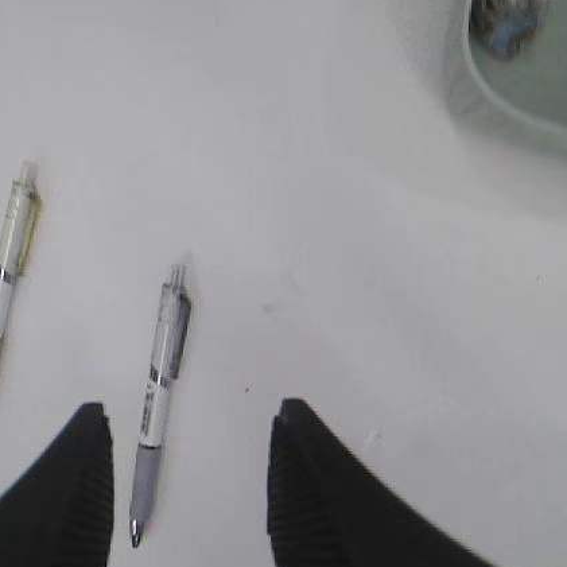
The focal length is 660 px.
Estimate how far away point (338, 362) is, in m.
0.328
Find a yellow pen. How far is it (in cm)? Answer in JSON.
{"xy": [0, 287], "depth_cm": 34.6}
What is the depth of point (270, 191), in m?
0.329
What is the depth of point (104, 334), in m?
0.347
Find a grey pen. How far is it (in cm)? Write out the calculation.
Pixel: (160, 375)
Endpoints: (135, 547), (181, 265)
Span in pixels = sqrt((181 - 135)**2 + (547 - 265)**2) = 286 px
Physical span ~ 14.8 cm
Distance = focal length * physical span / span in pixels = 660 * 14.8 / 286 = 34.2 cm
